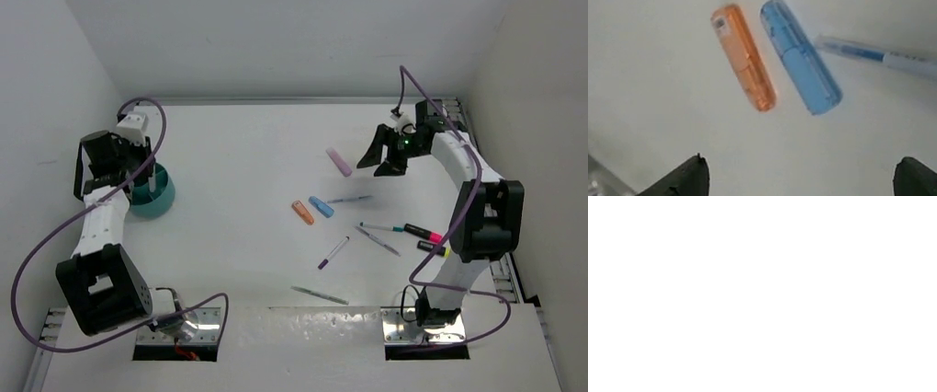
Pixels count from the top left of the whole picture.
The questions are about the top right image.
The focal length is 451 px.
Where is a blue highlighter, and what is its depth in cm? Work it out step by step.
Pixel: (802, 56)
Edge pixels: (769, 2), (829, 110)
Apparent span = √((829 − 769)² + (110 − 2)²) = 124 px
Actual span ≈ 8.4 cm
Depth = focal length × actual span / apparent span = 451 × 8.4 / 124 = 30.6 cm
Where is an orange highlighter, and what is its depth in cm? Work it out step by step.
Pixel: (746, 58)
Edge pixels: (722, 7), (767, 110)
Apparent span = √((767 − 722)² + (110 − 7)²) = 112 px
Actual span ≈ 8.5 cm
Depth = focal length × actual span / apparent span = 451 × 8.5 / 112 = 34.2 cm
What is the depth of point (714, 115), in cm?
40.7
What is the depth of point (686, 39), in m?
0.39
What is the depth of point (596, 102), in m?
0.56
